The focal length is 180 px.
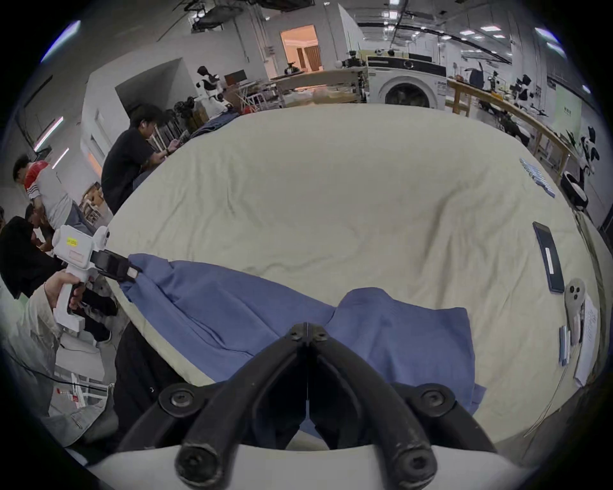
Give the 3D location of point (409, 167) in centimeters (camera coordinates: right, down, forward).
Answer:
(22.8, -17.3, 33.6)

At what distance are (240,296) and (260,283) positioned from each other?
0.034m

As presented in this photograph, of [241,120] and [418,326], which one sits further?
[241,120]

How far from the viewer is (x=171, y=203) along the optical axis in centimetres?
43.6

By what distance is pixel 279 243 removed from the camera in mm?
281

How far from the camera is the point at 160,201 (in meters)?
0.470

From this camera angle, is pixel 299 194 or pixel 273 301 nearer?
pixel 273 301

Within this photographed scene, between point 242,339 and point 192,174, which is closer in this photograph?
point 242,339

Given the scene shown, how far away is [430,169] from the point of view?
31.9cm

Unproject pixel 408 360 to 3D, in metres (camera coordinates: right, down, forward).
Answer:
(0.109, 0.123, 0.148)

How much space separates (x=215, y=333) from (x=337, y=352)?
0.684 ft

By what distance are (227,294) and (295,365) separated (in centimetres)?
19.5

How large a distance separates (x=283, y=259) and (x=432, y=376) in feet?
0.815

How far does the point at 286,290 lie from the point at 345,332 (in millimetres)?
93

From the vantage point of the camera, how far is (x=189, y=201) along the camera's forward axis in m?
0.413

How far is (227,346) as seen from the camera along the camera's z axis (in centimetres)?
19.8

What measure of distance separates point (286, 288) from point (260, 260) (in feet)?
0.216

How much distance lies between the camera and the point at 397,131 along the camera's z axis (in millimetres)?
449

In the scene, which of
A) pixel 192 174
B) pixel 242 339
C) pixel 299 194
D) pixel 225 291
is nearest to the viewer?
pixel 242 339

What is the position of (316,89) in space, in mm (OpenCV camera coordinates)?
(115, -1707, 1512)

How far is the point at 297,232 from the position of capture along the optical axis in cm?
28.7

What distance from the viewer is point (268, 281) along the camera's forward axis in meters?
0.246

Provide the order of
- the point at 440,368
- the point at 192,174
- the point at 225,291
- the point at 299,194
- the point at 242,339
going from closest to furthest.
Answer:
the point at 440,368, the point at 242,339, the point at 225,291, the point at 299,194, the point at 192,174
